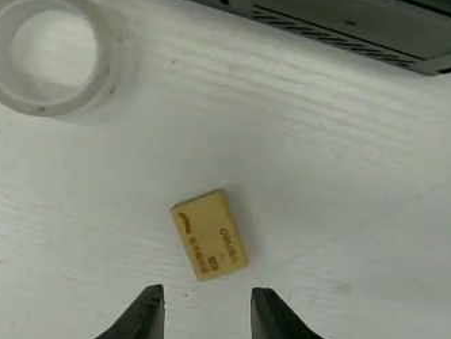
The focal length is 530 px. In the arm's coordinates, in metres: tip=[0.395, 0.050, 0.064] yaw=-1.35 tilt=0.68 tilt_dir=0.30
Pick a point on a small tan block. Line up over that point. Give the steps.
Small tan block: pixel (205, 225)
Spot straight below the gripper: (217, 248)
Offset right in the picture ≈ -0.005 m
Offset up in the picture ≈ 0.009 m
Picture right, in the arm's axes = (cos(yaw), sin(yaw)) = (cos(-1.35), sin(-1.35)) = (0.219, -0.976)
Picture up, in the arm's axes = (-sin(yaw), cos(yaw)) = (0.976, 0.219)
Move = offset right × picture right + offset up × picture up = -0.005 × (0.219, -0.976) + 0.009 × (0.976, 0.219) = (0.008, 0.007) m
New position = tip + move = (0.395, 0.050) + (0.008, 0.007) = (0.403, 0.057) m
Length of the move = √(0.008² + 0.007²) = 0.011 m
Lined up before the move (within 0.02 m)? 0.011 < 0.02, so yes
